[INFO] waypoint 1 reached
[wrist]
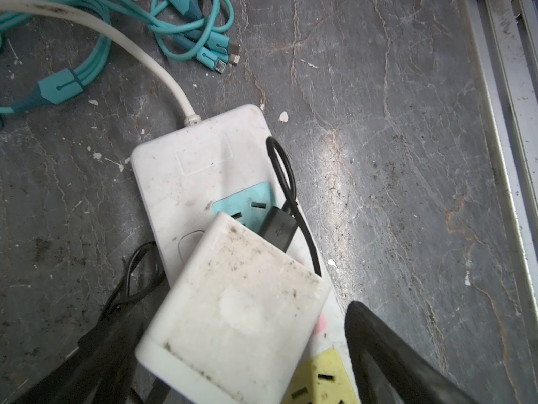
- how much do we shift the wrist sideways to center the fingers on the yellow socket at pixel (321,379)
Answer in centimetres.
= 3.7 to the right
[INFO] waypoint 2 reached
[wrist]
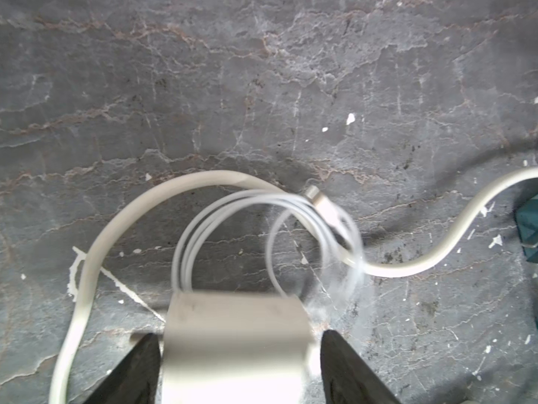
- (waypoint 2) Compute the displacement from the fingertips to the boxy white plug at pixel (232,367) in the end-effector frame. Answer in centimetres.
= 0.3 to the left, 0.3 down, 0.4 back
